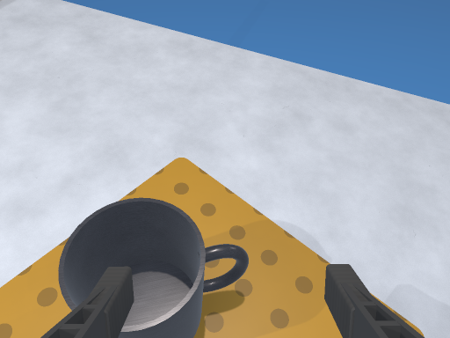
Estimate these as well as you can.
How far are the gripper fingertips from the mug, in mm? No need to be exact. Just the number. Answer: 192
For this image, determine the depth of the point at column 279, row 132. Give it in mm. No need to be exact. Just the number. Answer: 451
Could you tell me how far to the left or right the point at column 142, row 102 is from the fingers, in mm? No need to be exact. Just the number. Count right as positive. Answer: -114
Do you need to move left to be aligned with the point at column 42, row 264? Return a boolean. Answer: True
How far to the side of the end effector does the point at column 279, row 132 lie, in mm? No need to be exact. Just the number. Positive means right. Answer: 68
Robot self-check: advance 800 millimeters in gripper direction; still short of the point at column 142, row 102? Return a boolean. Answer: False
